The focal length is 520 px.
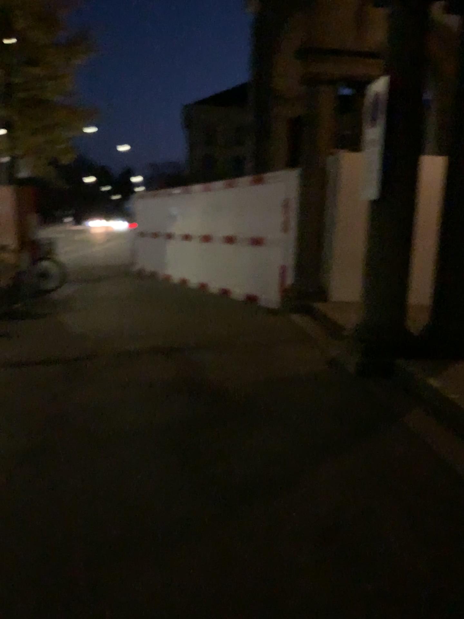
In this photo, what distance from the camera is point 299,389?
169 inches

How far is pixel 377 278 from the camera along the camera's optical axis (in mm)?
4652

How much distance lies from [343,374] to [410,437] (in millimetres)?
1322

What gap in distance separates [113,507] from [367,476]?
1.35m

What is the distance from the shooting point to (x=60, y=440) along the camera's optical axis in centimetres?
326

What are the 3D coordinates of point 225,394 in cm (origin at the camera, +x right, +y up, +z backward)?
(-5, -73, -416)

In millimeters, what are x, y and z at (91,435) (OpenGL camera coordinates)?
(-889, -846, -3336)

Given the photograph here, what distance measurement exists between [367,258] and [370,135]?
1.06m

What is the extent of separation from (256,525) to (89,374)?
2.69 m

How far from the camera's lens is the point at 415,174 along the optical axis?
4.58 metres

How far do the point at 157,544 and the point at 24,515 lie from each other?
679 mm

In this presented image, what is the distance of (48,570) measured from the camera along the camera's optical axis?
203cm

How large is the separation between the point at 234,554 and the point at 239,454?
3.11 feet

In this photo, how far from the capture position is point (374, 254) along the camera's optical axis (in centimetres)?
464

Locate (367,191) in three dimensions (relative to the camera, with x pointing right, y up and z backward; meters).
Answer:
(1.20, 0.98, -4.60)

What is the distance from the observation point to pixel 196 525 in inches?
92.6

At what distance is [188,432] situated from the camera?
3389 mm

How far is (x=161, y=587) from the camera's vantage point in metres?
1.93
